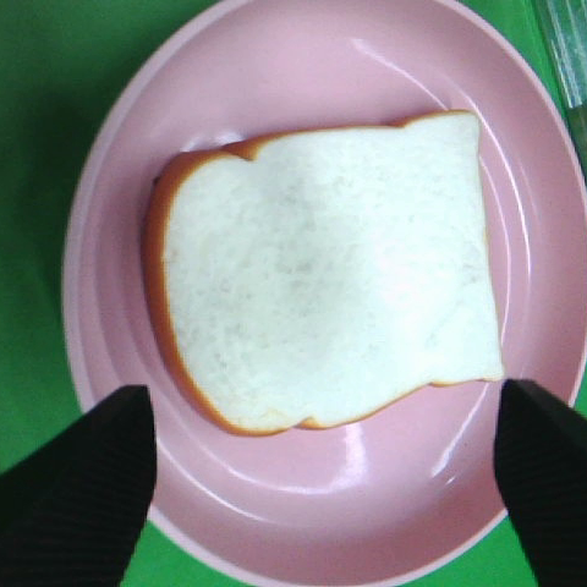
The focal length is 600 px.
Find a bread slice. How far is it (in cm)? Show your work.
Pixel: (327, 270)
Edge pixels: (305, 132), (344, 422)
Size in pixels = √((344 - 305)² + (422 - 132)²) = 293 px
Physical size ≈ 9.9 cm
Distance from the camera = focal length × physical size / size in pixels = 600 × 9.9 / 293 = 20.3 cm
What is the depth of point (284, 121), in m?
0.209
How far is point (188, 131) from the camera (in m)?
0.188
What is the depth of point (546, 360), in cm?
26.5
